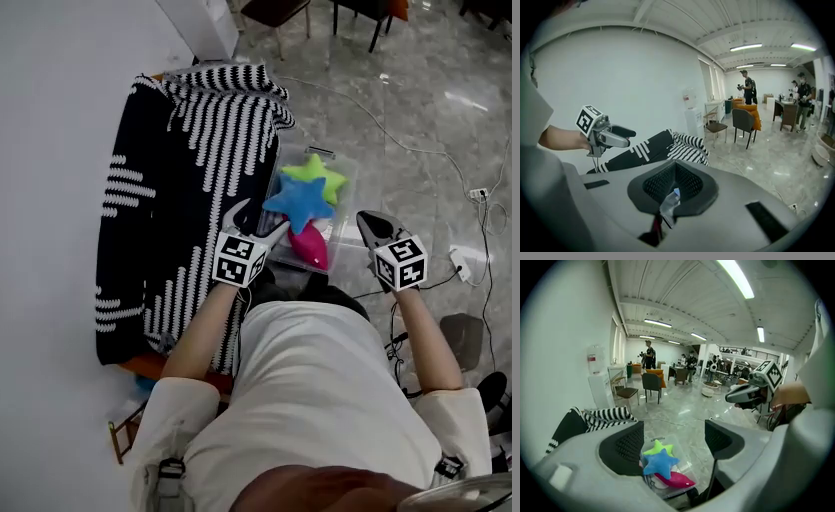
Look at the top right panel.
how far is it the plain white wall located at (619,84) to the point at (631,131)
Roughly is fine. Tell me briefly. That's roughly 1.0 m.
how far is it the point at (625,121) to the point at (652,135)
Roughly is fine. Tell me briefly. That's roughly 0.5 m.
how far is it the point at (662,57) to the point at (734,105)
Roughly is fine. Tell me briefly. That's roughly 4.5 m.
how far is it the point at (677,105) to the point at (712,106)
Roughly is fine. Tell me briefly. That's roughly 1.4 m.
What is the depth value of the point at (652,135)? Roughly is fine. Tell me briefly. Estimated at 1.3 m.
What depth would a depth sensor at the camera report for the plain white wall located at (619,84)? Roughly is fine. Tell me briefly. Roughly 0.8 m from the viewpoint.
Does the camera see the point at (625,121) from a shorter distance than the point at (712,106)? Yep
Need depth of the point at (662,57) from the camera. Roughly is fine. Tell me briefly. Roughly 1.2 m from the viewpoint.
